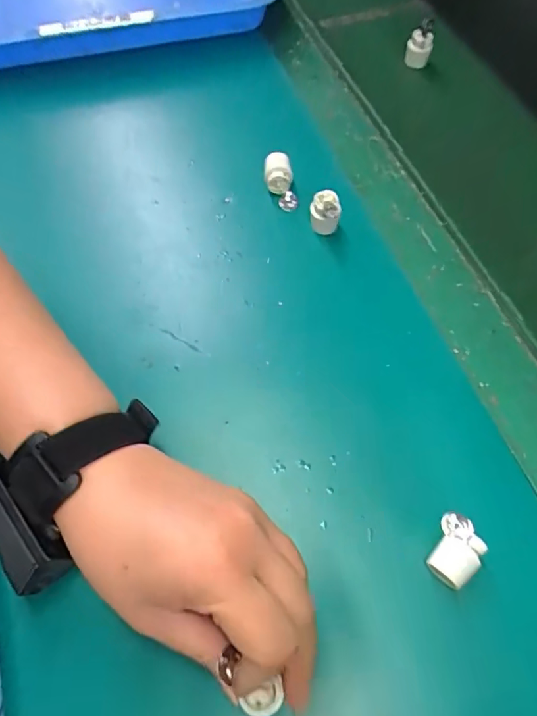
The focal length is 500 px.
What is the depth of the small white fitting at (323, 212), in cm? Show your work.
Edges: (326, 189), (325, 236)
Real size ≈ 3.5 cm
Apparent size = √((326 − 325)² + (236 − 189)²) = 47 px
Depth = focal length × real size ÷ apparent size = 500 × 3.5 ÷ 47 = 37.2 cm
